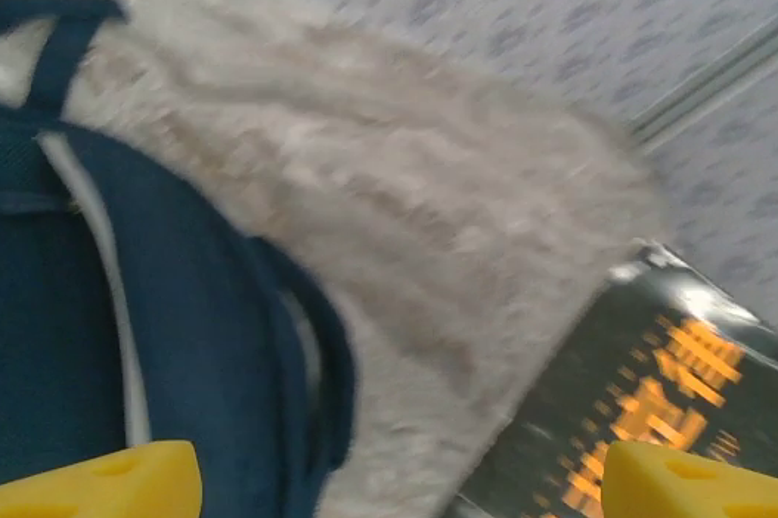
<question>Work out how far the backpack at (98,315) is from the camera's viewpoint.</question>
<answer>0.256 meters</answer>
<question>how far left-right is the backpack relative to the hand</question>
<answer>0.130 meters to the left</answer>
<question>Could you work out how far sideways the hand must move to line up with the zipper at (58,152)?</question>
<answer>0.162 meters to the left</answer>
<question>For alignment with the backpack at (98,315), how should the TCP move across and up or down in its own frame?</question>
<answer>0.130 meters to the left, 0.065 meters down</answer>
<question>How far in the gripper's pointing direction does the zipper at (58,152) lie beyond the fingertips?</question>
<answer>0.200 meters</answer>
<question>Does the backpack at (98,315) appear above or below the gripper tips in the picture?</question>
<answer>above</answer>
